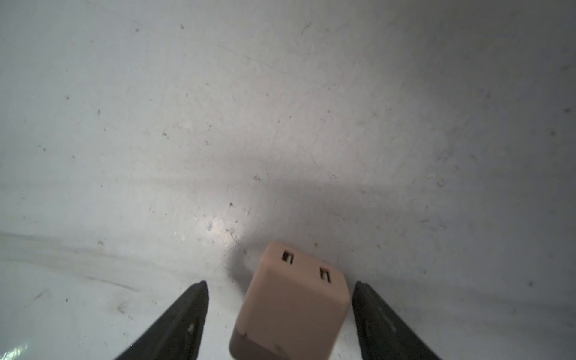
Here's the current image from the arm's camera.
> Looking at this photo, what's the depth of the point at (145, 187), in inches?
Maybe 4.5 inches.
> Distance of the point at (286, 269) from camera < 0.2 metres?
yes
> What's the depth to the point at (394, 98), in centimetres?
The camera is 9.1 centimetres from the point at (394, 98).
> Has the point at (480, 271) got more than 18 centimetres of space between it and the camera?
no
